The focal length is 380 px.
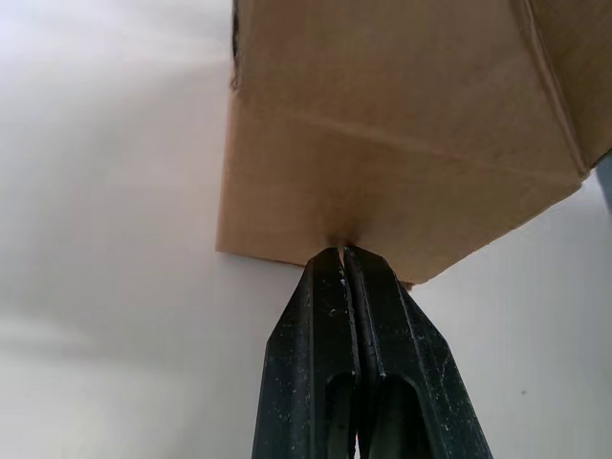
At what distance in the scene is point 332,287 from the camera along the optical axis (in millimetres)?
72

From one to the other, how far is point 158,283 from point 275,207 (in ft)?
0.12

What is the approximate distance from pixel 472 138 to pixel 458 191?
0.01 meters

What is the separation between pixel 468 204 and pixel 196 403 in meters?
0.07

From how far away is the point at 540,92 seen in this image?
62 millimetres

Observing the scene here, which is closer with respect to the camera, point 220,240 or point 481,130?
point 481,130

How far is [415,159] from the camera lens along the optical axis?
6.9cm

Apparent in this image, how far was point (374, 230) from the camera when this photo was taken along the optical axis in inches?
3.55

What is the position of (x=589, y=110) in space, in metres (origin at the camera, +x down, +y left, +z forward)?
(-0.021, -0.051, 0.068)

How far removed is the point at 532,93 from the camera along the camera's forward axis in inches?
2.44

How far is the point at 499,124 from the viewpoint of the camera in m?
0.07

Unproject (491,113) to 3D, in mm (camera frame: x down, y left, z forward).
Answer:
(-19, -31, 64)

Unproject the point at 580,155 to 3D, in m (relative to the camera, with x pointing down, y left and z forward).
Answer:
(-0.014, -0.052, 0.070)

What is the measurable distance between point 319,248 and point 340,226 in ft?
0.04

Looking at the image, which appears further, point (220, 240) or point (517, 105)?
point (220, 240)

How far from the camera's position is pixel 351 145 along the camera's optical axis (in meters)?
0.07

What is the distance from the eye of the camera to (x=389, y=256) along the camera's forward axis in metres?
0.10

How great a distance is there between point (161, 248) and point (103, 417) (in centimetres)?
4.1

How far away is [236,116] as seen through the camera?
0.203 feet

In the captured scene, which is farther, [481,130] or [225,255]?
[225,255]
